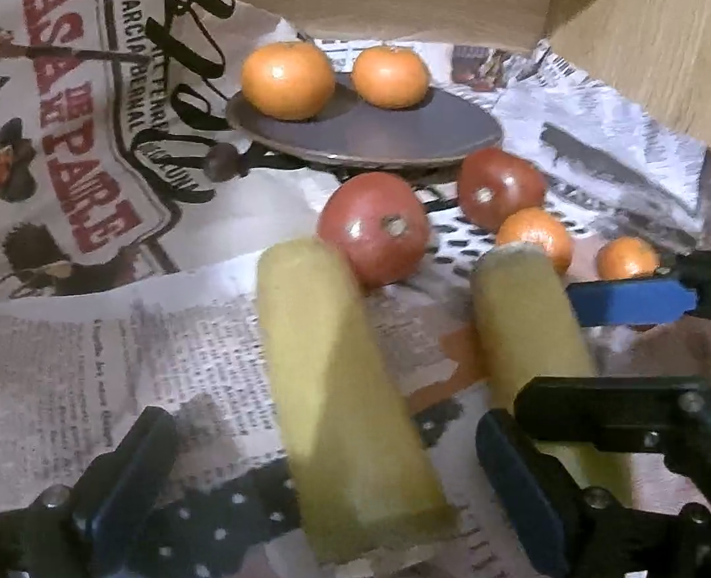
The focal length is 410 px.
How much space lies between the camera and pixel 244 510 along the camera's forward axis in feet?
0.32

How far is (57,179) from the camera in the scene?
0.668 feet

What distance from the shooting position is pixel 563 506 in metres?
0.07

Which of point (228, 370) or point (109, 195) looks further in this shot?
point (109, 195)

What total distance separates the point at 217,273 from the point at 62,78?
0.18 m

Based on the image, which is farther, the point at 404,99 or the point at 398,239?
the point at 404,99

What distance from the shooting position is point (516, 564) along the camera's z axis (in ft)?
0.31

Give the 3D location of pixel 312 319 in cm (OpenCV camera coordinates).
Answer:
(-1.3, 0.9, 12.1)

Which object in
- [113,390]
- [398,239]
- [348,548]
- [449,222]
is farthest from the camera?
[449,222]

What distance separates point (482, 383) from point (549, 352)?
1.29 inches

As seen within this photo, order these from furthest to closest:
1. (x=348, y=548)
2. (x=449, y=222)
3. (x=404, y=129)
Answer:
(x=404, y=129) > (x=449, y=222) > (x=348, y=548)

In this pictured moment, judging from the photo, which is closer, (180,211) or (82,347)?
(82,347)

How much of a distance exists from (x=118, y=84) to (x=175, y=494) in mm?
244

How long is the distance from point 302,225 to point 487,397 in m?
0.12

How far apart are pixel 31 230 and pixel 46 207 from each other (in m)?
0.02

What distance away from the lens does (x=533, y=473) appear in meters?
0.08

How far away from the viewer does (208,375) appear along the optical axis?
0.13 metres

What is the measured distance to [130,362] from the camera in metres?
0.13

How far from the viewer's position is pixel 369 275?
0.16 meters

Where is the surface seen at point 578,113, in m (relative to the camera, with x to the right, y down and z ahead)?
(0.284, -0.222, 0.421)

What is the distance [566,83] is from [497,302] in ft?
1.51

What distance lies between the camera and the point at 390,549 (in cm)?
7.2

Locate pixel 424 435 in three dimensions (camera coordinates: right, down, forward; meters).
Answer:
(0.023, 0.048, 0.125)
